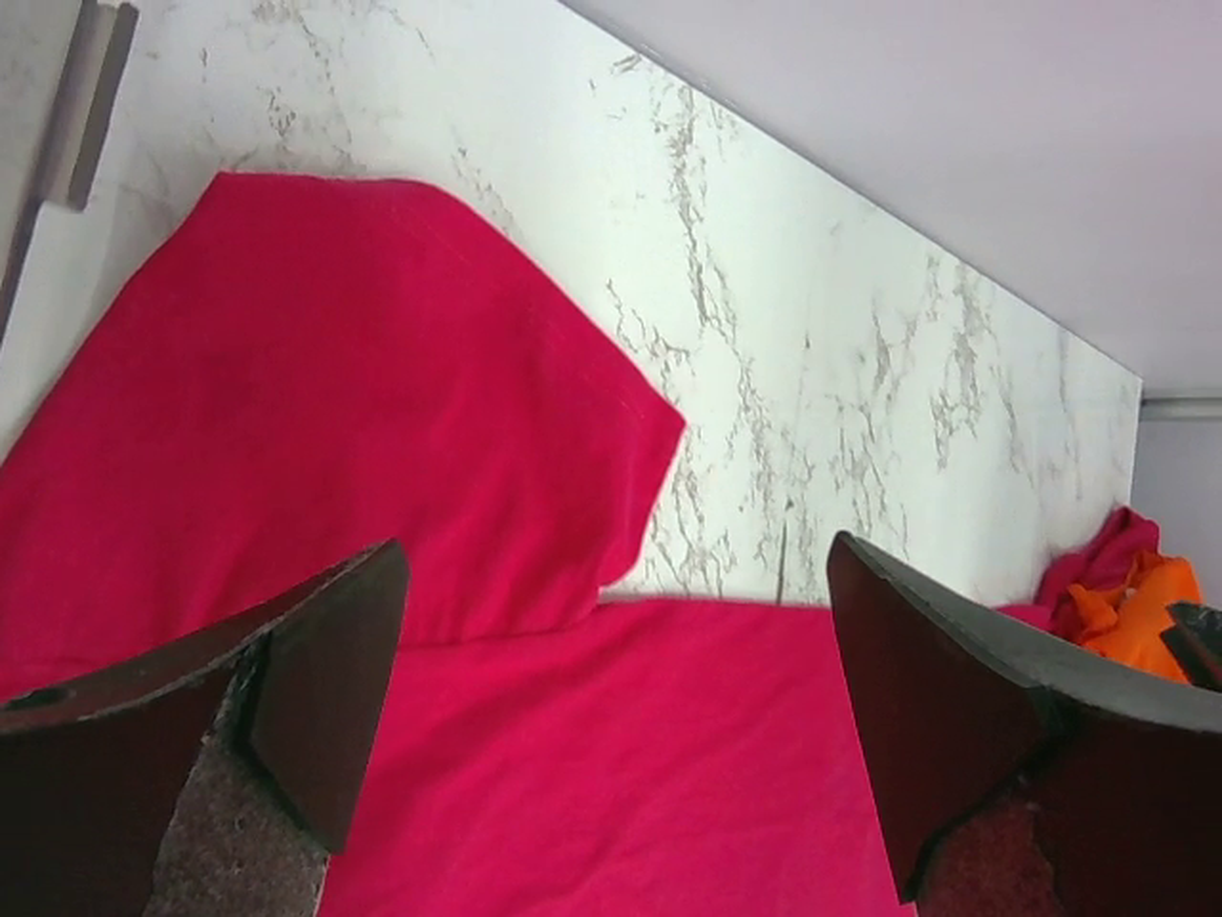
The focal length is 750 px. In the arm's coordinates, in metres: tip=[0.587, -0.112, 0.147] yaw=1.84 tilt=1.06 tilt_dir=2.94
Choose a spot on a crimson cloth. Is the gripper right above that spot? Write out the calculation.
Crimson cloth: pixel (337, 371)
Where the gripper would land: (382, 521)
Offset right in the picture: about -0.015 m
Offset up in the picture: about 0.048 m
Picture right, in the arm's axes = (cos(yaw), sin(yaw)) = (cos(1.84), sin(1.84)) = (-0.266, 0.964)
Picture up, in the arm's axes = (-sin(yaw), cos(yaw)) = (-0.964, -0.266)
Move = offset right * picture right + offset up * picture up = -0.015 * (-0.266, 0.964) + 0.048 * (-0.964, -0.266) = (-0.042, -0.027) m
New position = tip + move = (0.587, -0.112) + (-0.042, -0.027) = (0.545, -0.139) m
Distance to move = sqrt((-0.042)^2 + (-0.027)^2) = 0.050 m
Lined up (within 0.02 m)? 0.050 >= 0.02, so no
